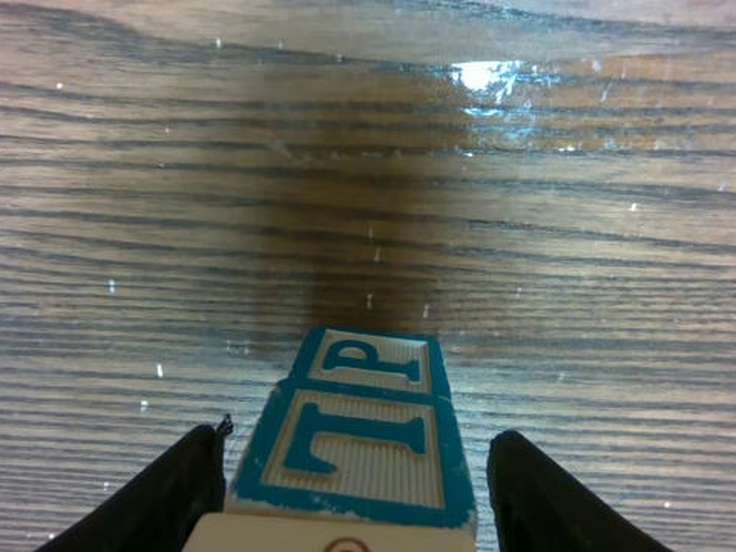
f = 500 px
distance from camera to the surface at 95,273 - 0.113 m
camera range to the surface at 123,278 - 0.113 m
camera range to the surface at 223,221 - 0.109 m
the surface at 146,126 z-depth - 0.104 m
the surface at 680,339 z-depth - 0.112 m
3D distance between the surface at 223,221 and the surface at 566,123 - 0.075 m
viewer distance to the surface at 566,123 - 0.100 m
